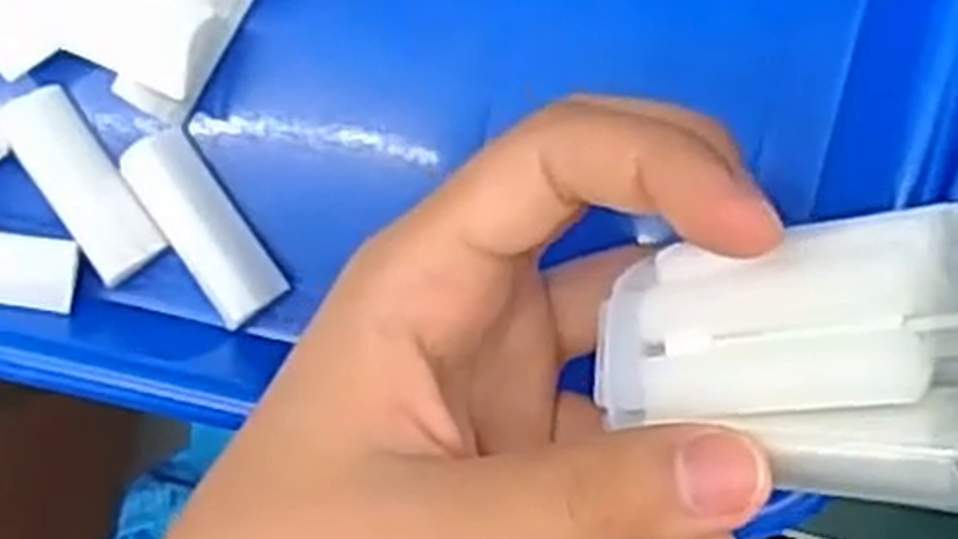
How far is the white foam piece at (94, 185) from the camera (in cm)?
30.7
